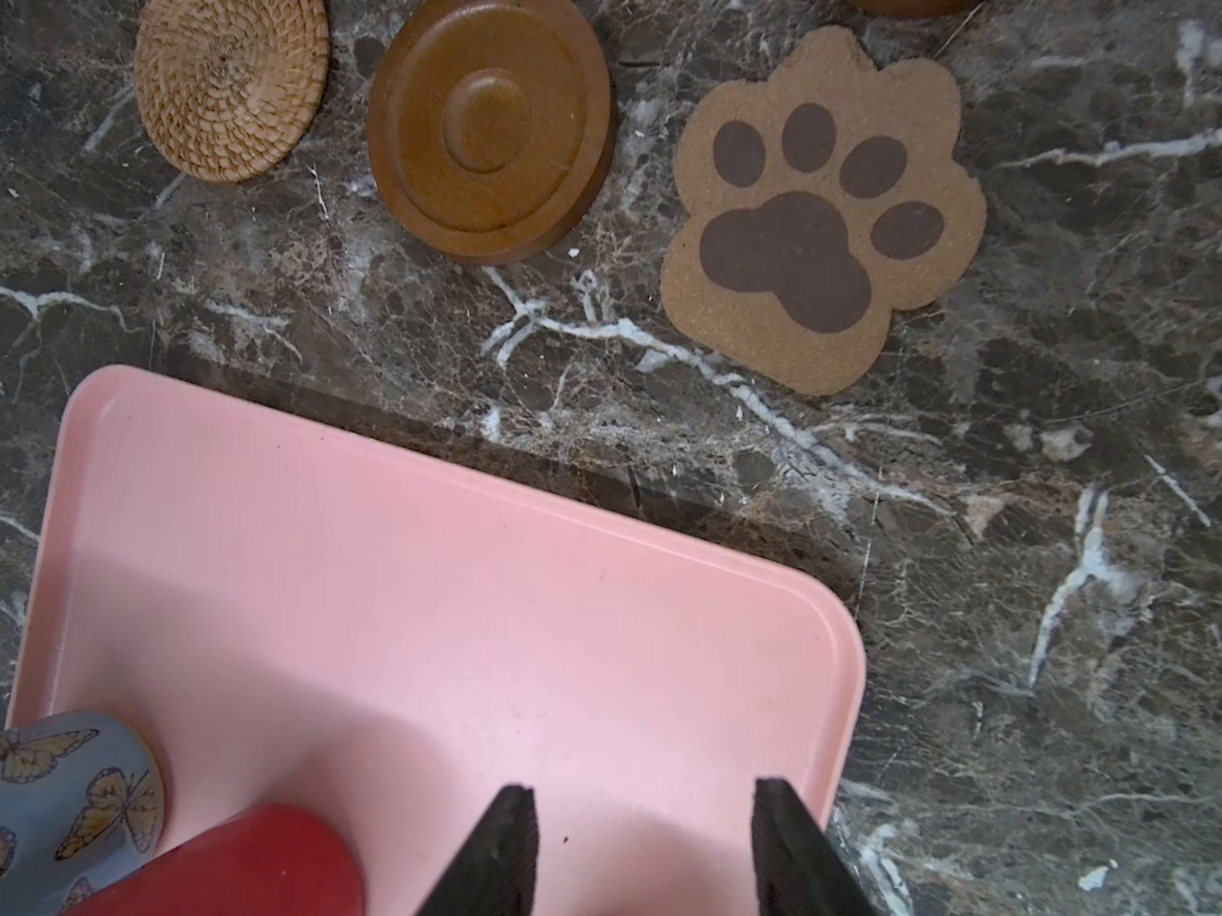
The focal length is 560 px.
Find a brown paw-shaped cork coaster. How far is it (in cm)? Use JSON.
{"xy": [831, 230], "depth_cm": 21.1}
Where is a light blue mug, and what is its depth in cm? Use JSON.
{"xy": [6, 825], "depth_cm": 21.5}
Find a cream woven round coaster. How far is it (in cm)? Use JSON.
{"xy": [233, 60], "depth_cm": 26.2}
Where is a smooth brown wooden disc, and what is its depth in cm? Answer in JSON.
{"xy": [493, 88], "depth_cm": 23.6}
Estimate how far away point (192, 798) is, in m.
0.27
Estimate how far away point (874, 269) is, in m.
0.21
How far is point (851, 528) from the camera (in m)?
0.22
